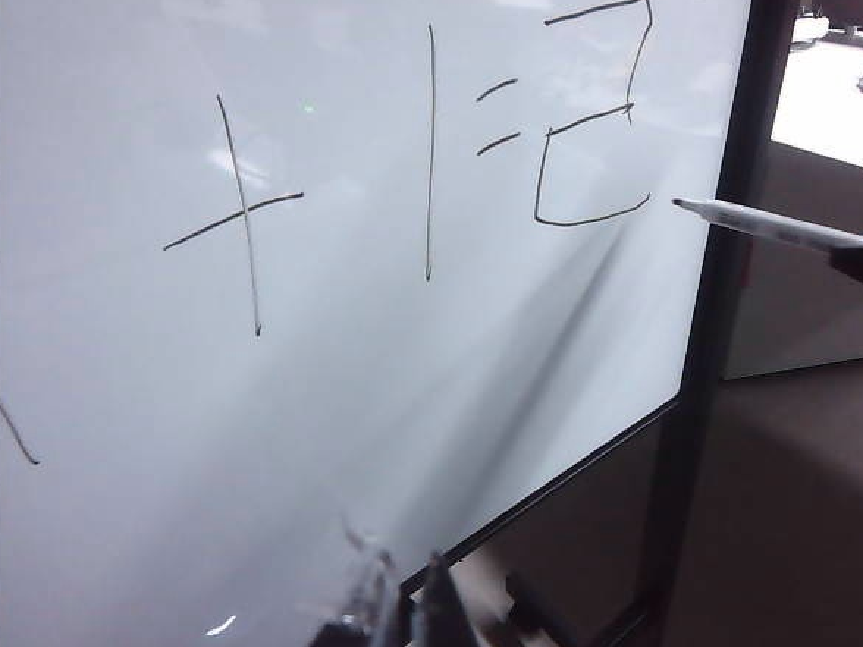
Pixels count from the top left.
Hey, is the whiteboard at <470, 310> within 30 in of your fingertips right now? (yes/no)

Yes.

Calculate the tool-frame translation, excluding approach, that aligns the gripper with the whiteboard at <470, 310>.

Right by 0.2 in / down by 4.4 in.

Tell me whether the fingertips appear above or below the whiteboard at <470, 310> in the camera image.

Below.

